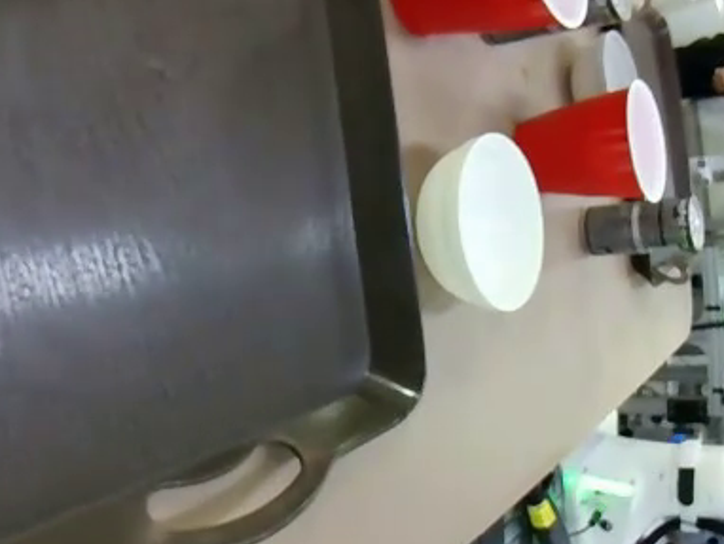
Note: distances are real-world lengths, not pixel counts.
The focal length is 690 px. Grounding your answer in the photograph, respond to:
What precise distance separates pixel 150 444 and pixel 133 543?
4.8 centimetres

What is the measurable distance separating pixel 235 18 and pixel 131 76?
0.072 metres

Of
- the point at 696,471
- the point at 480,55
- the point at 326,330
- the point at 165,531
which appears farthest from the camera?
the point at 696,471

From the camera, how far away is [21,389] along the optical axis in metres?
0.238

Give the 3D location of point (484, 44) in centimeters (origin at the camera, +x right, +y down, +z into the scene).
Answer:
(9.4, -18.0, 51.5)

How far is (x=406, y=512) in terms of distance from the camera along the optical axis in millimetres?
421

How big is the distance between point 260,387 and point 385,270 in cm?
10.0

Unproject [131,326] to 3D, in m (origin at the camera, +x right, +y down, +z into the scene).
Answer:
(-0.097, 0.022, 0.278)

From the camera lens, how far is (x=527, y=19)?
380 mm

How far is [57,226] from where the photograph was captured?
0.254 m

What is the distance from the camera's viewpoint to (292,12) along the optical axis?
1.162 ft

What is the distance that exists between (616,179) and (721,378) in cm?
241.4

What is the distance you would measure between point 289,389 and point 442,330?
143 millimetres

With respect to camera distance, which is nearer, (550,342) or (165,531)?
(165,531)

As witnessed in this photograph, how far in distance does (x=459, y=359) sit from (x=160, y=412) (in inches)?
9.48

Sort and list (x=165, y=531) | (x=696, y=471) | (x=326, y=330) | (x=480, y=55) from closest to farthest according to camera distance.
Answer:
(x=165, y=531) → (x=326, y=330) → (x=480, y=55) → (x=696, y=471)

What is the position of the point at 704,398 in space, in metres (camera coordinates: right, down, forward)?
(1.404, 0.499, 2.547)

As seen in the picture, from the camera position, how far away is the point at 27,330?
0.794 feet

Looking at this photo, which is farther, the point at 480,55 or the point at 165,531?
the point at 480,55

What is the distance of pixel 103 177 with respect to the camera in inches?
10.64

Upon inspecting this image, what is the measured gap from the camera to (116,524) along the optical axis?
25.3cm

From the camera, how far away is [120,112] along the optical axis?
277 mm

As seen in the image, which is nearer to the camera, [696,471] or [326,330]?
[326,330]
